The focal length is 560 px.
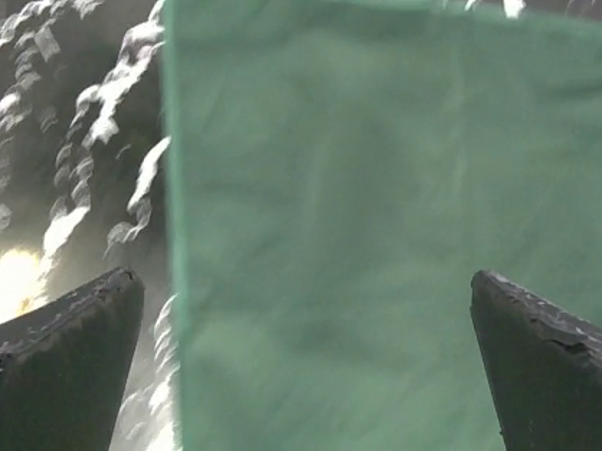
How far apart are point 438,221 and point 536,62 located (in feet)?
0.56

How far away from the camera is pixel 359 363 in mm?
419

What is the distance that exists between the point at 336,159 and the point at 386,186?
46 millimetres

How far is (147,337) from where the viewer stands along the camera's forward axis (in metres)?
0.37

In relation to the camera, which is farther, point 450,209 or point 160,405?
point 450,209

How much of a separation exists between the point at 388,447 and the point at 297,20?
1.065 feet

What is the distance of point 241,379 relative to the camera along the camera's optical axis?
0.39m

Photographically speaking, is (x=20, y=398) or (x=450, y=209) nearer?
(x=20, y=398)

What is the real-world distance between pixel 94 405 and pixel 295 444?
1.026ft

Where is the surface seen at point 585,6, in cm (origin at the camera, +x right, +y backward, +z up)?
(25.8, -49.1, 19.8)

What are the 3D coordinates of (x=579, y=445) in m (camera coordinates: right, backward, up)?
(0.046, -0.091, -0.036)

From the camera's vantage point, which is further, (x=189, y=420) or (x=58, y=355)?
(x=189, y=420)

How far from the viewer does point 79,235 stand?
0.36 metres

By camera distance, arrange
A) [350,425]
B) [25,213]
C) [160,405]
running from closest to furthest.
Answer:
1. [25,213]
2. [160,405]
3. [350,425]

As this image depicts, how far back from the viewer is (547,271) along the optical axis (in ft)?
1.55

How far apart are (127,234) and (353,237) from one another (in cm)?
16.0

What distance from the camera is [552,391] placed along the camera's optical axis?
0.332 feet

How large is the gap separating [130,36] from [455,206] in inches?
10.70

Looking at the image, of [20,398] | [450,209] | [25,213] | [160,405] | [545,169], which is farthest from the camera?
[545,169]

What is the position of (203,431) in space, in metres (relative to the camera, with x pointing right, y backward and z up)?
(-0.065, -0.383, -0.139)

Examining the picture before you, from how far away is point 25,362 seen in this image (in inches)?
3.46

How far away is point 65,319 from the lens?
0.341ft

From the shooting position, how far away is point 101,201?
365mm
